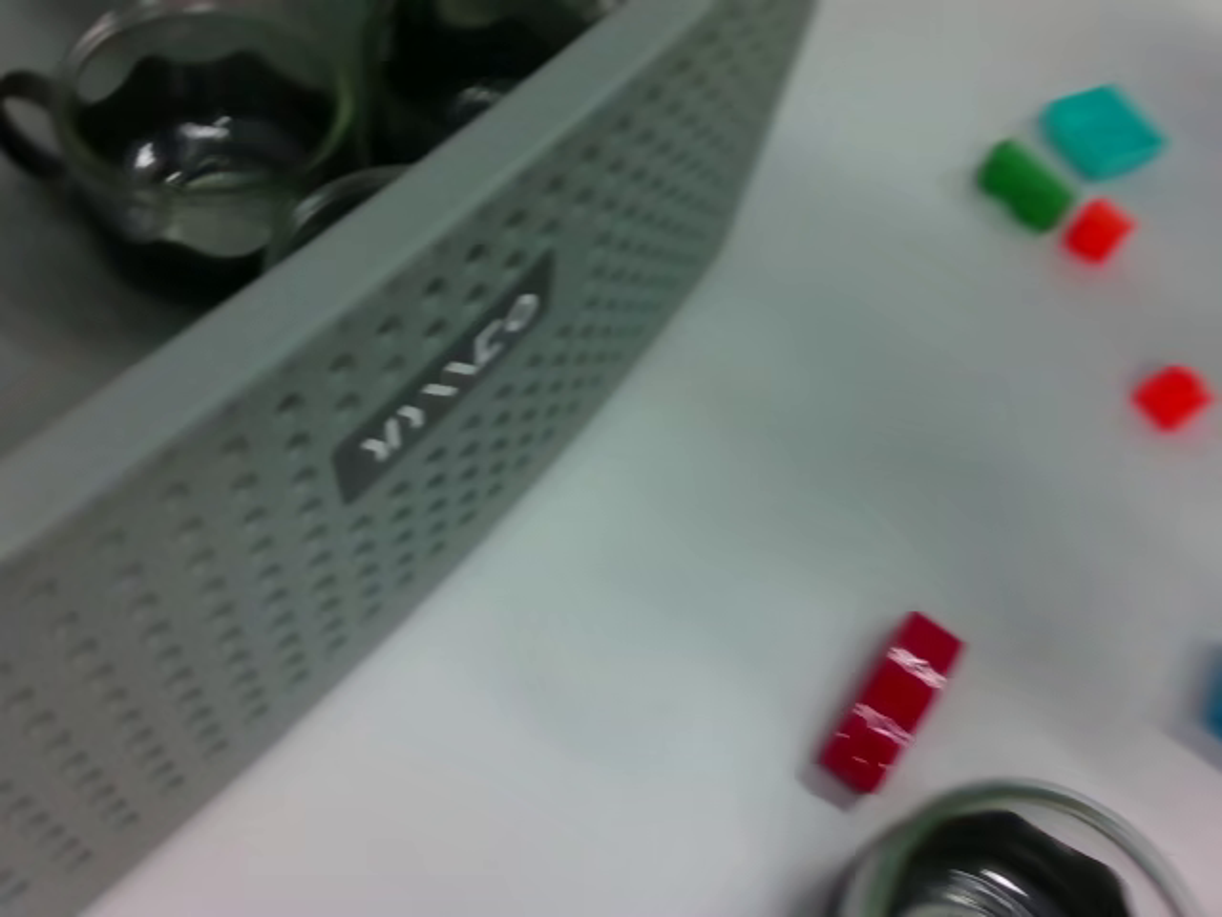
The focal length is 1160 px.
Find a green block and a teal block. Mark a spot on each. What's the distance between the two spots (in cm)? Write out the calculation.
Green block: at (1012, 172), depth ~ 39.5 cm
Teal block: at (1096, 128), depth ~ 41.5 cm
Offset across the image ~ 4.2 cm
Depth offset = 41.5 - 39.5 = 2.0 cm
Total distance = sqrt(offset across the image**2 + depth offset**2) = sqrt(4.2**2 + 2.0**2) = 4.7 cm
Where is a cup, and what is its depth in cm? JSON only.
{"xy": [197, 113], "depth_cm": 33.9}
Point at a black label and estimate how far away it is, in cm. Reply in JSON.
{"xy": [367, 457], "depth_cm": 20.1}
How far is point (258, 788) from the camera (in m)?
0.27
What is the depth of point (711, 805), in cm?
28.4
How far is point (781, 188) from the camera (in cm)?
39.4
